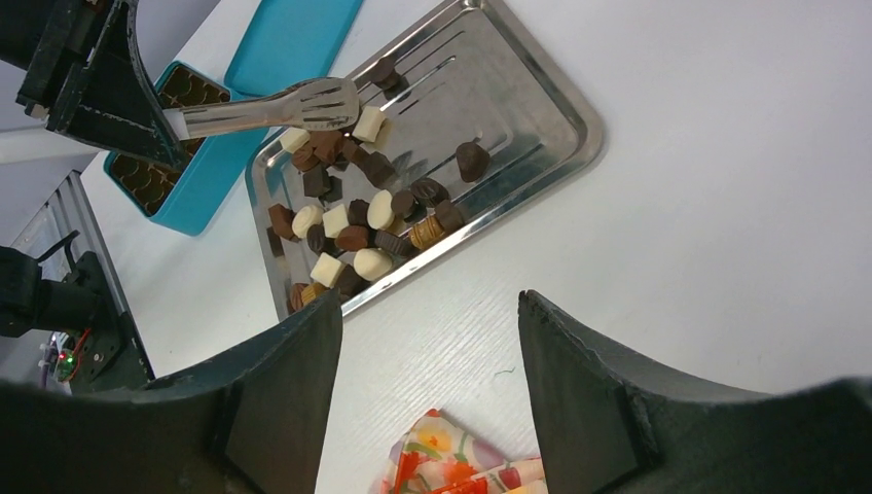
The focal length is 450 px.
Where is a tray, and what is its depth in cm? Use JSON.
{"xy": [492, 95], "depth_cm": 42.3}
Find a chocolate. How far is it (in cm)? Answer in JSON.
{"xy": [473, 159], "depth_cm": 39.4}
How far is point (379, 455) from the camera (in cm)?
36.4
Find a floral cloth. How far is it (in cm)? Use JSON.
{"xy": [443, 462], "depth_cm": 32.4}
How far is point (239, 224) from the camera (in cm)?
52.8
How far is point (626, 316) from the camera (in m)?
0.32
